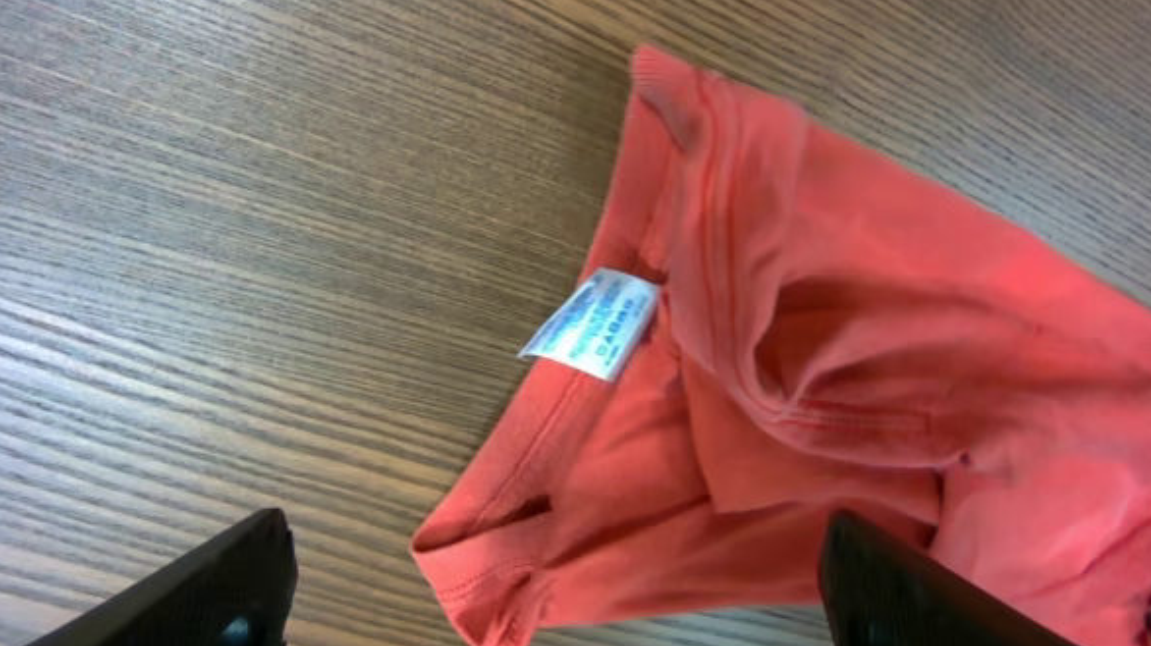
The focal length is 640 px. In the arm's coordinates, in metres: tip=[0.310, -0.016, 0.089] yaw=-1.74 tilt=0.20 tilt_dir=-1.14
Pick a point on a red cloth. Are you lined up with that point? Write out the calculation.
Red cloth: at (890, 370)
Spot straight below the gripper: (503, 312)
Gap right in the picture: about 0.117 m
Gap up in the picture: about -0.016 m
Picture right, in the arm's axes = (cos(yaw), sin(yaw)) = (cos(-1.74), sin(-1.74)) = (-0.168, -0.986)
Picture up, in the arm's axes = (-sin(yaw), cos(yaw)) = (0.986, -0.168)
Move = gap right * picture right + gap up * picture up = 0.117 * (-0.168, -0.986) + (-0.016) * (0.986, -0.168) = (-0.035, -0.113) m
Goal = tip + move = (0.310, -0.016) + (-0.035, -0.113) = (0.275, -0.129) m
Length of the move = sqrt((-0.035)^2 + (-0.113)^2) = 0.118 m
Lined up (within 0.02 m)? 0.118 >= 0.02, so no
